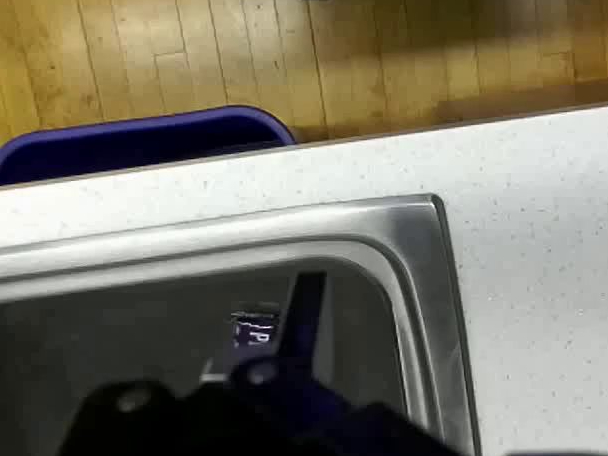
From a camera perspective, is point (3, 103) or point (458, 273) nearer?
point (458, 273)

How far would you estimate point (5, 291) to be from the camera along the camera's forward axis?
56.4cm

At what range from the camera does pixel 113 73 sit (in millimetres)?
1394

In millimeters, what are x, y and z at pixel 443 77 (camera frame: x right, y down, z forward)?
(258, -278, 1321)

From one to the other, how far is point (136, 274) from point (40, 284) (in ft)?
0.237

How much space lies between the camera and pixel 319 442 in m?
0.094

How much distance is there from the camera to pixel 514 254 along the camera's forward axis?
1.663ft

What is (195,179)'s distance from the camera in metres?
0.522

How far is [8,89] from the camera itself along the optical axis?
1.425 m

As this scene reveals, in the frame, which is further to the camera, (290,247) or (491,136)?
(290,247)

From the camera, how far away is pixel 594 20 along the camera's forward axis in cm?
126.2

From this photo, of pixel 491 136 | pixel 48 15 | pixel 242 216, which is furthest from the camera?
pixel 48 15

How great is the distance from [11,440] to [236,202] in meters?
0.338

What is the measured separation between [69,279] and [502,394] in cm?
32.8

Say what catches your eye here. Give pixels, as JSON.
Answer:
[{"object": "chocolate bar", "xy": [253, 331]}]

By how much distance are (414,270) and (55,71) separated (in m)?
1.086

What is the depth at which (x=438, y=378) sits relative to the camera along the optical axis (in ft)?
1.743

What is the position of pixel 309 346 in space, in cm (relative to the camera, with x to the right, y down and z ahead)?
(0.1, 2.1, 12.8)
